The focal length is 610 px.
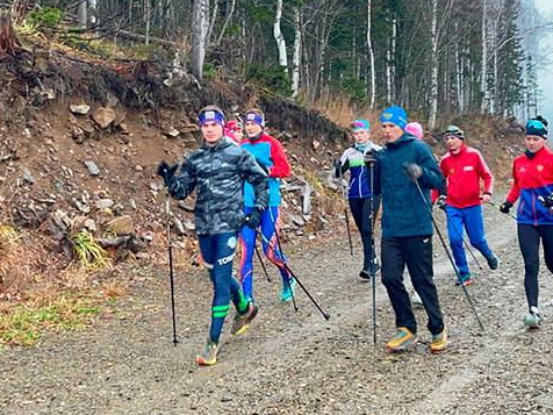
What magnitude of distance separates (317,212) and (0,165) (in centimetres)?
664

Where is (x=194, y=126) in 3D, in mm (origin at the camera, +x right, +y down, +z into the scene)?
(-1720, -1732, 13244)

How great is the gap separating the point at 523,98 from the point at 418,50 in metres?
26.2

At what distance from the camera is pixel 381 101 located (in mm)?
27355

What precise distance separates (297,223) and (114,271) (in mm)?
4636

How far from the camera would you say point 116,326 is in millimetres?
6888

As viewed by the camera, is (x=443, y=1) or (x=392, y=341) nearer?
(x=392, y=341)

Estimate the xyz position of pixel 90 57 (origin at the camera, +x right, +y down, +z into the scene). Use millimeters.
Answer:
(-3639, -2950, 12416)

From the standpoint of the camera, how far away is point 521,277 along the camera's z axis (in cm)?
844

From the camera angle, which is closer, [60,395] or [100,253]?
[60,395]

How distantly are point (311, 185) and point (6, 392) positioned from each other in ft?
33.9

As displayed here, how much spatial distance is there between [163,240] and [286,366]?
5442 mm

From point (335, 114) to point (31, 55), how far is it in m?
10.5

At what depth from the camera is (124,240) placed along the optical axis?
9.72 metres

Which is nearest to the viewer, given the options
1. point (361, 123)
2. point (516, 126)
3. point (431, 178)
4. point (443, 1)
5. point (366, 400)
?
point (366, 400)

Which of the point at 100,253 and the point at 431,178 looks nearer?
the point at 431,178

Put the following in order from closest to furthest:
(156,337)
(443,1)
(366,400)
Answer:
(366,400) → (156,337) → (443,1)

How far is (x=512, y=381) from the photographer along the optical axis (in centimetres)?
474

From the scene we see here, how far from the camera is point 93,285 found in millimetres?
8401

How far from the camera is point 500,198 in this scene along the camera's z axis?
18.9 metres

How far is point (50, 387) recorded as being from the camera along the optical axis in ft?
16.9

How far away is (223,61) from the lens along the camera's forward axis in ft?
54.3

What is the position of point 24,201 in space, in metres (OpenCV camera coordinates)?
(-3.61, -0.09, 9.22)
